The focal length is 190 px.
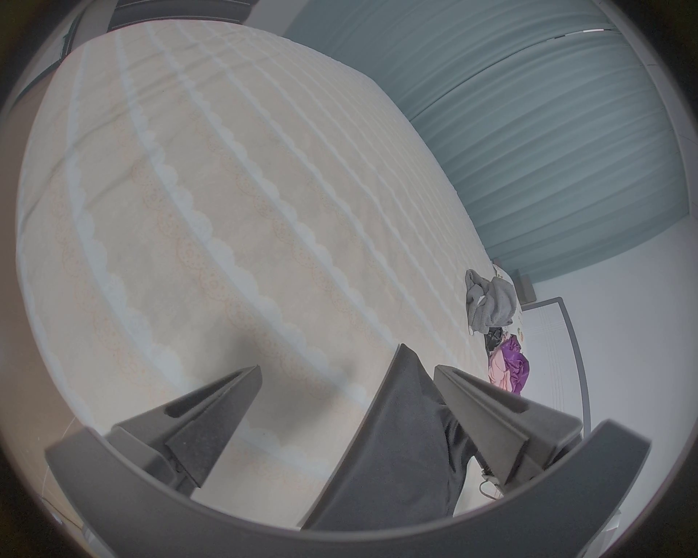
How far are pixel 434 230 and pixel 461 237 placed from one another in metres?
0.313

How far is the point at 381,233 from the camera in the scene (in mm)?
272

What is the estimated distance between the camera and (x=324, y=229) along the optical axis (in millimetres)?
200

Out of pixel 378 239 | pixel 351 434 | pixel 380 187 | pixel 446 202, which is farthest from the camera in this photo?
pixel 446 202

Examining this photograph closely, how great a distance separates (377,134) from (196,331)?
545 millimetres

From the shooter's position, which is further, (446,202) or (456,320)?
(446,202)

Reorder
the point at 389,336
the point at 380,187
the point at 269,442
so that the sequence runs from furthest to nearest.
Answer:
the point at 380,187 → the point at 389,336 → the point at 269,442

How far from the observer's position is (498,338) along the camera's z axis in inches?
20.61

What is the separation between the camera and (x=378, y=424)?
15.5cm

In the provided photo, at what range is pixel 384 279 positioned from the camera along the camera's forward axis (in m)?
0.244

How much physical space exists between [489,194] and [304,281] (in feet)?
5.255

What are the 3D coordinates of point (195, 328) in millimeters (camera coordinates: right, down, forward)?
(-100, 32, 100)

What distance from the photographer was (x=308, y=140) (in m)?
0.229

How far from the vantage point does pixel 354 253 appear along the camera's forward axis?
0.221m

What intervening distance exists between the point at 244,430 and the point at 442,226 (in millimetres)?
591

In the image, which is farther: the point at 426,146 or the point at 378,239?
the point at 426,146

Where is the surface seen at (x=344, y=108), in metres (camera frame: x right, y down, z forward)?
(-0.009, -0.401, 0.347)

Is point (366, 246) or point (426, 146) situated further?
point (426, 146)

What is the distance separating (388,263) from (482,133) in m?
1.475

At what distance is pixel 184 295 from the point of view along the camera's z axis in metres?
0.101

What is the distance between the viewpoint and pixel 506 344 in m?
0.494

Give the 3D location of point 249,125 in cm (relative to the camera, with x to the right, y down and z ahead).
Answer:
(-11.7, -18.3, 16.9)

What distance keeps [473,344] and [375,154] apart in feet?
1.713
